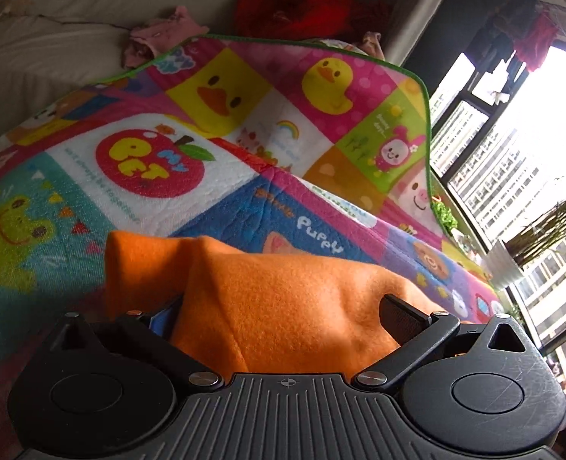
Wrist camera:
(1) how much farther is the spot at pixel (494,93) compared to the spot at pixel (500,327)
Tell me briefly.
Solution: By about 74.6 inches.
(2) Estimate the real-world distance between the spot at pixel (465,193) and the red cushion located at (286,7). Answer in a sentence.
Solution: I get 92.4 inches.
(3) what depth is the red cushion located at (286,7) at
Tell me briefly.
Solution: About 32.2 inches.
